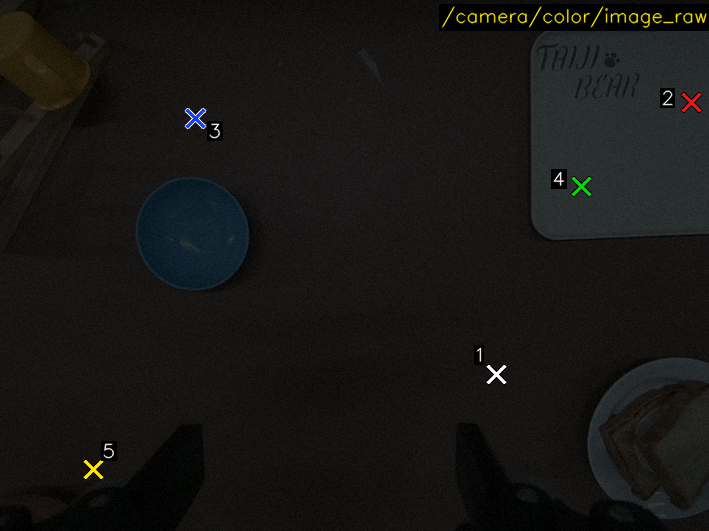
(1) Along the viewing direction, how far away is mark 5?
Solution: Approx. 0.582 m.
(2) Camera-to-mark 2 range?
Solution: Approx. 0.545 m.
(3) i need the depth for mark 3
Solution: Approx. 0.542 m.
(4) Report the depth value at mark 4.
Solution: Approx. 0.553 m.
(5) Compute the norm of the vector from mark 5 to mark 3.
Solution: Approx. 0.493 m.
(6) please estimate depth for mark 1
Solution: Approx. 0.575 m.
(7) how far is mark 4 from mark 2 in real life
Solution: Approx. 0.174 m.
